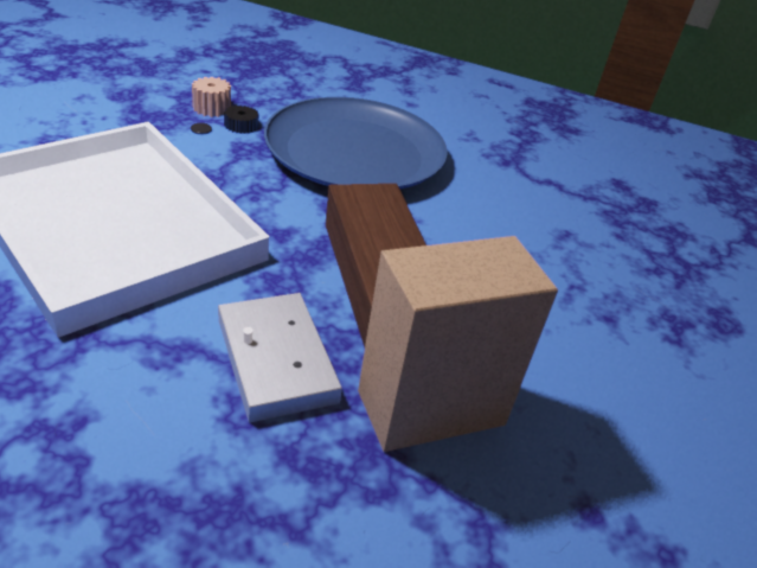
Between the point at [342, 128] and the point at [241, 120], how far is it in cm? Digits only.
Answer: 9.0
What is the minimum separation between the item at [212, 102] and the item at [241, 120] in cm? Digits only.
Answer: 0.8
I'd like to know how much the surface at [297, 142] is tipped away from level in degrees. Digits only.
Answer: 0
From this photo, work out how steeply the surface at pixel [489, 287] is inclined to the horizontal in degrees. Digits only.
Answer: 0
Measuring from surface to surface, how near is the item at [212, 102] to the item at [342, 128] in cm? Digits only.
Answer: 4.8
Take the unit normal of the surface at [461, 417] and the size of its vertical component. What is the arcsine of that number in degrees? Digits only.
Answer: 0
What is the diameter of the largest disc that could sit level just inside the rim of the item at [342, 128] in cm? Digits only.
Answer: 14.9
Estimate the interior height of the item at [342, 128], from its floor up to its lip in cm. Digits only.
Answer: 1.3
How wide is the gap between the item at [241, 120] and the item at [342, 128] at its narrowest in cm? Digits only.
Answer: 1.3
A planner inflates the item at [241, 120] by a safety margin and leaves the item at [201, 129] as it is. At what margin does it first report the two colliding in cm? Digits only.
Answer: 1.1
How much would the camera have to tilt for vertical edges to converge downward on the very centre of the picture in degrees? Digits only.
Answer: 51
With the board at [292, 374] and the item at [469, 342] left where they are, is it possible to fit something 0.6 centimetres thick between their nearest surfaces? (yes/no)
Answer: Yes
